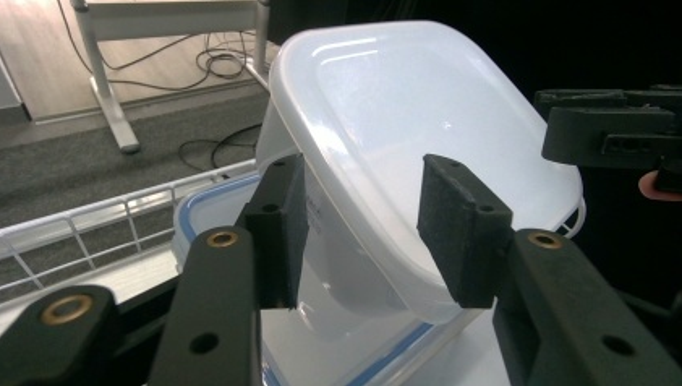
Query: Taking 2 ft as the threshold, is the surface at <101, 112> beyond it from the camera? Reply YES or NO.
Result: YES
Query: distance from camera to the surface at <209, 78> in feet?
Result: 5.9 ft
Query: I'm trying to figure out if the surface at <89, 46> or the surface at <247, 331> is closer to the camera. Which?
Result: the surface at <247, 331>
